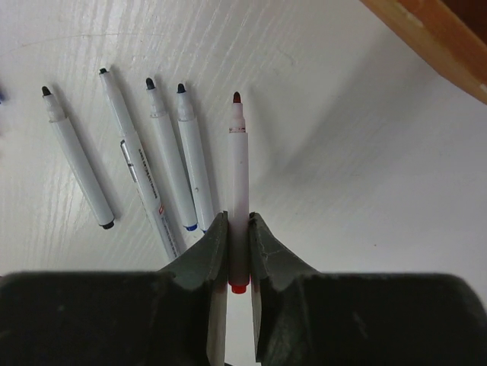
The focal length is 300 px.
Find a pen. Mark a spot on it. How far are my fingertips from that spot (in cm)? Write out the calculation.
Where the fingertips would meet: at (239, 217), depth ~ 14.9 cm
Pen: at (59, 122), depth ~ 14.5 cm
Forward = object depth - fingertip depth = 14.5 - 14.9 = -0.4 cm
Right of the fingertips ~ -8.8 cm
Down from the fingertips ~ -4.7 cm
Straight-line distance = sqrt(forward**2 + right**2 + down**2) = sqrt((-0.4)**2 + (-8.8)**2 + (-4.7)**2) = 10.0 cm
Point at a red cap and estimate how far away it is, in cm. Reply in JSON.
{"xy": [239, 290], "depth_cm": 12.7}
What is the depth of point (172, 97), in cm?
13.6
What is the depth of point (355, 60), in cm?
11.9
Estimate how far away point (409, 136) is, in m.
0.134
